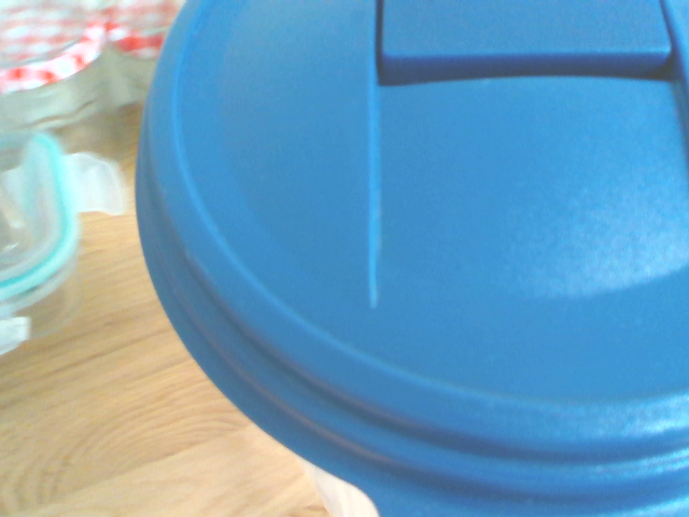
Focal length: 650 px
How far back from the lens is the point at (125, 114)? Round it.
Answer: 47cm
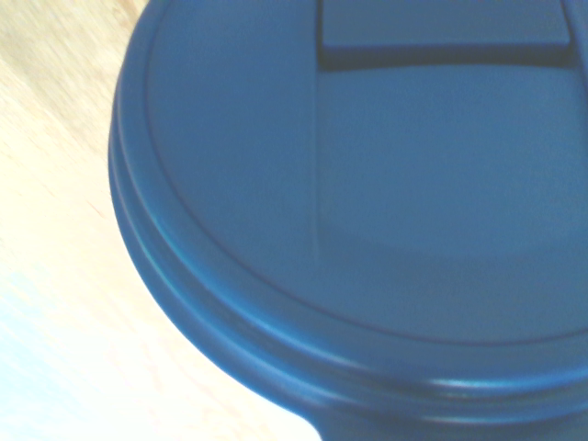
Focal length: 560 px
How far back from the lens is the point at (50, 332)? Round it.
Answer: 39cm
